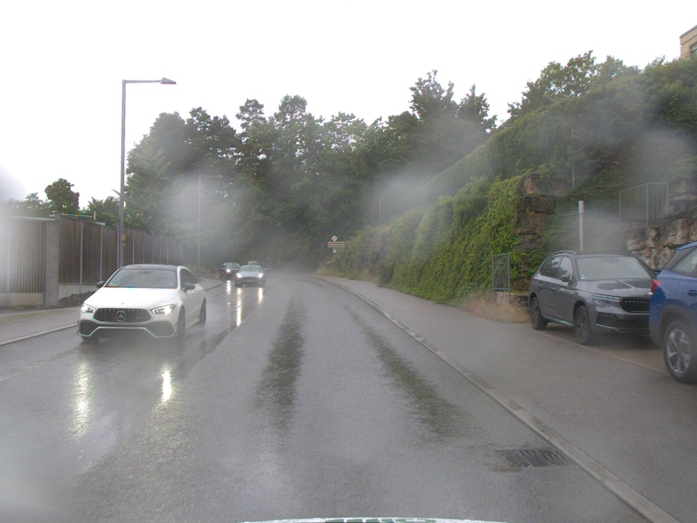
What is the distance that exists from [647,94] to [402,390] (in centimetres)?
1348

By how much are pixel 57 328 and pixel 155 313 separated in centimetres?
300

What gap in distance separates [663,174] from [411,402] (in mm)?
13449

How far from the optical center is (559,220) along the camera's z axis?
18692 mm

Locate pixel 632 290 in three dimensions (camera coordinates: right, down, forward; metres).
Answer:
(4.58, 0.45, 11.39)

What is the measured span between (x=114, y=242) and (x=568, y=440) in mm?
28899

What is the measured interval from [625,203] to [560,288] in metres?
6.47

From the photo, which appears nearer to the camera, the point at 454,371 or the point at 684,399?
the point at 684,399

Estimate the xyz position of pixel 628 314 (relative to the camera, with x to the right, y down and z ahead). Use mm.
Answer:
(4434, 802, 11170)

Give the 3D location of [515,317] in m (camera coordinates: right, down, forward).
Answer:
(3.86, 1.24, 16.30)

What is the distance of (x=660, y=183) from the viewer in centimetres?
1578

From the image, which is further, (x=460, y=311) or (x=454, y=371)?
(x=460, y=311)

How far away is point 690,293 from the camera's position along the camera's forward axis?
8.07 m

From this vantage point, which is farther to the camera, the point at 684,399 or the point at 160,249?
the point at 160,249

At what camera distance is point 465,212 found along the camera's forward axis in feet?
75.2

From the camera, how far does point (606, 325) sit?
1134cm

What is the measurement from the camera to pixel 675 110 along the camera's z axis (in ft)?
58.6

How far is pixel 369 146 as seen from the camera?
7888cm

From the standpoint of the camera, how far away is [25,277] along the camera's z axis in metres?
24.9

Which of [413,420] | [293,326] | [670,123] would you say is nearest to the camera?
[413,420]

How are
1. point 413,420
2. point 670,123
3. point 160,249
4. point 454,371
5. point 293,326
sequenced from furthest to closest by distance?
point 160,249, point 670,123, point 293,326, point 454,371, point 413,420

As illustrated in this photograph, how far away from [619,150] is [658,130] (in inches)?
40.8

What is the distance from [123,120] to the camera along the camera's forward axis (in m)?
26.5
